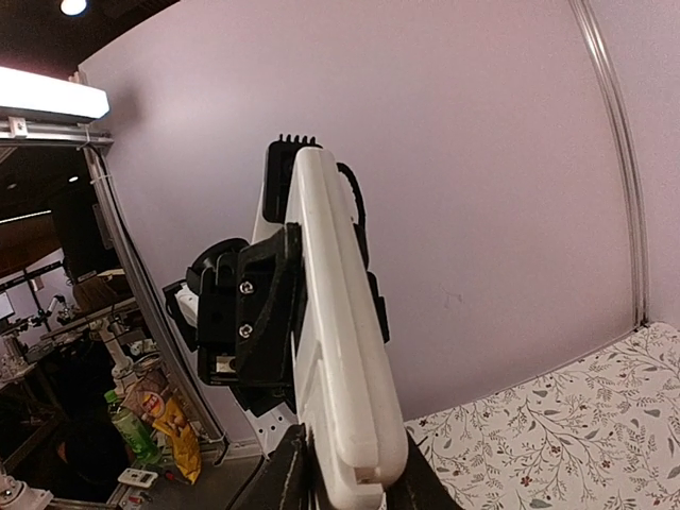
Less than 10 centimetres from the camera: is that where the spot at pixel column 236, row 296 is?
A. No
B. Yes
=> A
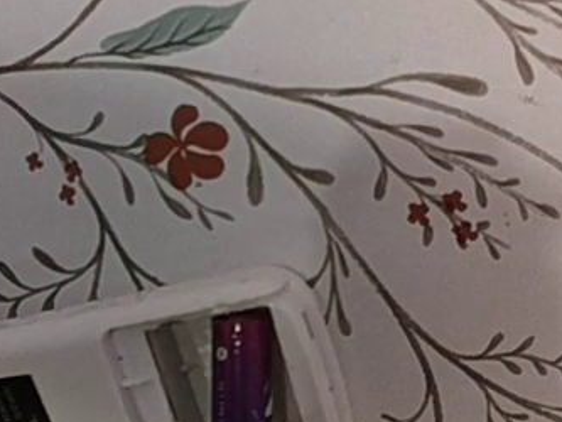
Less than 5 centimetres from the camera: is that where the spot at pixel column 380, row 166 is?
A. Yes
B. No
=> B
